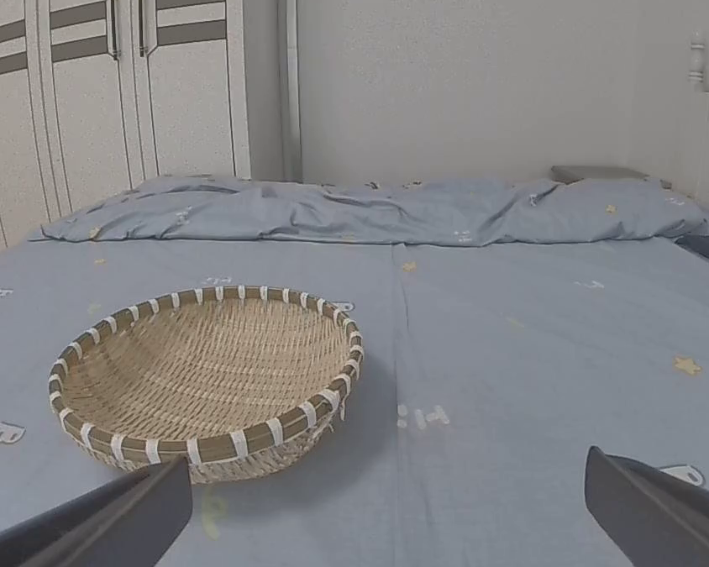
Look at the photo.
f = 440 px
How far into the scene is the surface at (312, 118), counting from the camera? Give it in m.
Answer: approximately 1.802 m
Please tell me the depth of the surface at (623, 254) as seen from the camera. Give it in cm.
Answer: approximately 77.9 cm
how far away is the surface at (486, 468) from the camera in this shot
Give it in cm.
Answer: approximately 33.8 cm
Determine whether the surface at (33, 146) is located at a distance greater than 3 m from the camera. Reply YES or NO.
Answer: NO
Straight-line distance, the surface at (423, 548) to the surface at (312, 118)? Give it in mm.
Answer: approximately 1786 mm
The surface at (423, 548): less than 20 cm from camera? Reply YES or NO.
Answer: NO
